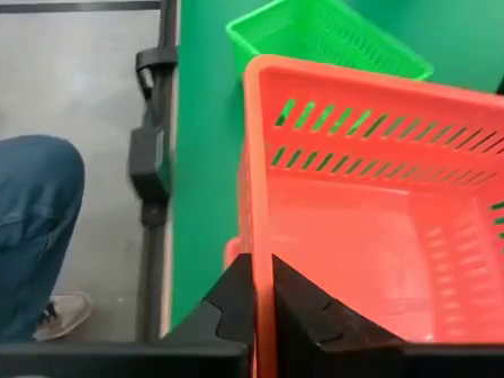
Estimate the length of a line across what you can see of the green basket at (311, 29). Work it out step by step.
Physical span ≈ 14.7 cm
Opposite edges: (229, 36), (396, 40)
Apparent span = √((396 - 229)² + (40 - 36)²) = 167 px
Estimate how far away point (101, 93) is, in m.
1.425
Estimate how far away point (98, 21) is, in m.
1.630
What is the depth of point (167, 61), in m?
0.394
